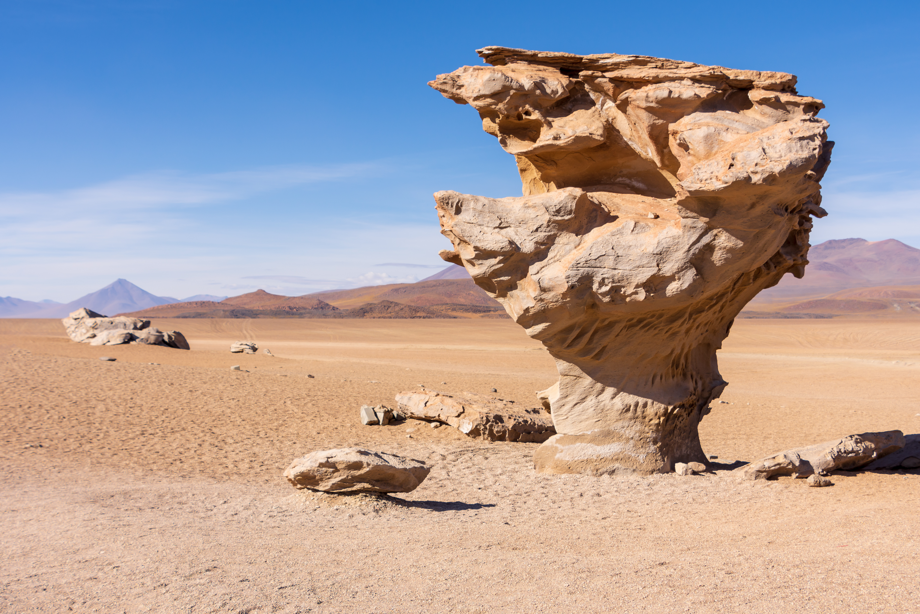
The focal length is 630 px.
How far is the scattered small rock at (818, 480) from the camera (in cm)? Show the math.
Opposite edges: (806, 480), (830, 480)
Real size ≈ 29.2 cm
Apparent size = 830 - 806 = 24 px
Distance from the camera = focal length · real size / apparent size = 630 · 29.2 / 24 = 766.5 cm
